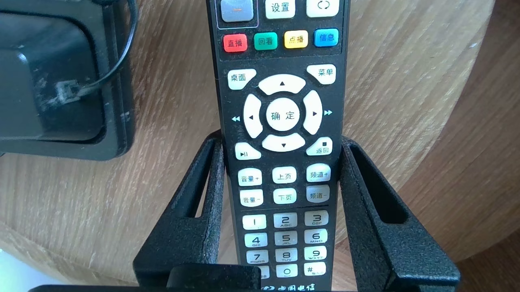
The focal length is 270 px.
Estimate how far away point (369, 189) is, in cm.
9.3
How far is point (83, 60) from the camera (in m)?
0.091
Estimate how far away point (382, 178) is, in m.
0.090
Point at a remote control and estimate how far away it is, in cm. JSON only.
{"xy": [278, 37], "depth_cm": 9.0}
